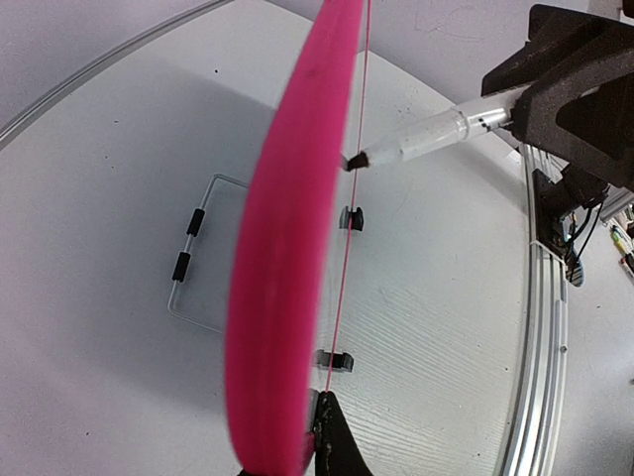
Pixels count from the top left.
Can you tell how far the spot at pixel (439, 154) is from the camera? Roughly is fine.
The camera is 51 cm from the spot at pixel (439, 154).

What's the distance between the spot at pixel (146, 301) and the spot at pixel (245, 82)? Roughly is fine.
It's about 33 cm.

which one is more distant the spot at pixel (159, 383) or the spot at pixel (512, 441)
I'd go with the spot at pixel (512, 441).

Estimate the distance between the camera and the spot at pixel (146, 301). Roughly is fine.
The camera is 27 cm from the spot at pixel (146, 301).

How far away does the spot at pixel (70, 23) sit from the point where this was shot? Roughly is fine.
Depth: 33 cm.

Camera-to-spot at pixel (245, 82) range? Roughly is fine.
The camera is 45 cm from the spot at pixel (245, 82).

Q: distance between the spot at pixel (512, 441) and the spot at pixel (439, 154)? Roughly is fine.
Estimated: 43 cm.

the depth at the spot at pixel (566, 364)? Roughly is fine.
I'd say 37 cm.

